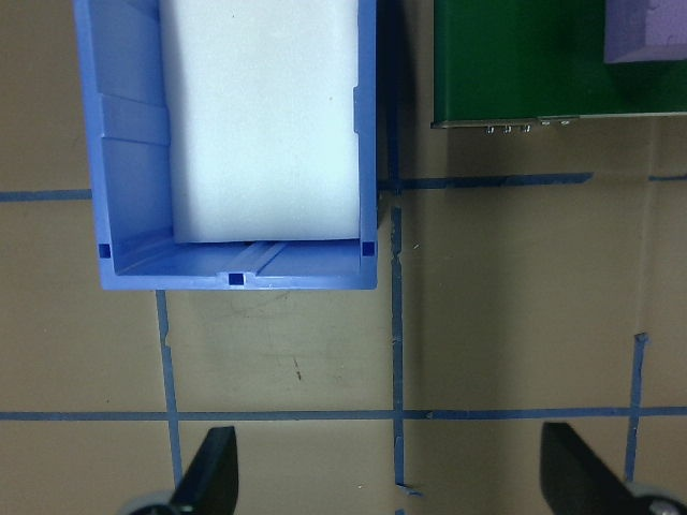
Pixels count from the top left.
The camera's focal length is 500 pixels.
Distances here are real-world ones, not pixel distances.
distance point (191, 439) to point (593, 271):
44.8cm
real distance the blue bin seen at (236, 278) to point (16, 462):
41.2cm
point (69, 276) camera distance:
51.0cm
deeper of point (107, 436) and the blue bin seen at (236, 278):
point (107, 436)
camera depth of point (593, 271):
47.6cm
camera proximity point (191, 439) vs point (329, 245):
point (329, 245)
